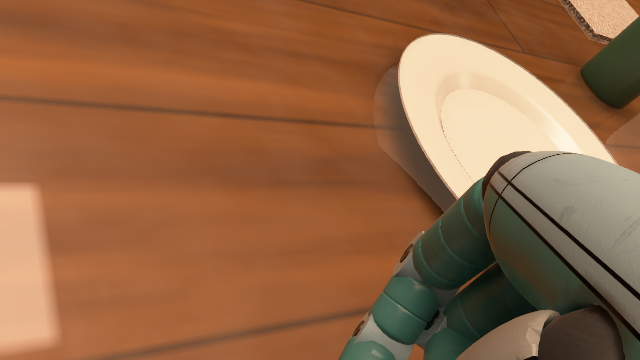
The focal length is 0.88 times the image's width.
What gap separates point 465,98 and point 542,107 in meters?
0.094

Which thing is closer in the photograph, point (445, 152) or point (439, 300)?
point (439, 300)

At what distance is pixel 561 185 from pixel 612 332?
3.7 cm

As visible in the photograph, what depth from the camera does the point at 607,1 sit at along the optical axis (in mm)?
946

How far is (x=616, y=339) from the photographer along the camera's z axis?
0.078 meters

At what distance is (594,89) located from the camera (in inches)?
26.05

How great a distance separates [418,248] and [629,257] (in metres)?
0.097

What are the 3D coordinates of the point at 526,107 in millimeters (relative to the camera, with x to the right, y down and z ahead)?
(191, -67, 524)

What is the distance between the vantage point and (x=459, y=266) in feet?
0.541

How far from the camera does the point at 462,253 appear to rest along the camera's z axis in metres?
0.160

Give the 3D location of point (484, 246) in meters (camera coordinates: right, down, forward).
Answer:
(0.045, 0.018, 0.154)

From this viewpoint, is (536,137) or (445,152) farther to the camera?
(536,137)

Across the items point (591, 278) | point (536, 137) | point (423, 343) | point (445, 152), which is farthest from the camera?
point (536, 137)

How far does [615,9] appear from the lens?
37.07 inches

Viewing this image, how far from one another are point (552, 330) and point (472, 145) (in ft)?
1.209

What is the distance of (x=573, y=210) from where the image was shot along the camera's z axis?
0.100m

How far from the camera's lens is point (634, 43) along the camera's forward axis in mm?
625

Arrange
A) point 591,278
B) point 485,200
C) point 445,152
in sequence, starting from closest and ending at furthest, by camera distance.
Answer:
point 591,278
point 485,200
point 445,152

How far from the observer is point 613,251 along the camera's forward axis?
8.6cm

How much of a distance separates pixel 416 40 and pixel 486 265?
0.334m

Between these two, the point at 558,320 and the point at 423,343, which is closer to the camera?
the point at 558,320

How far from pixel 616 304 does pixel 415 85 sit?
14.03 inches

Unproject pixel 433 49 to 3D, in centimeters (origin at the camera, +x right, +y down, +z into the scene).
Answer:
(9.5, -11.0, 47.5)
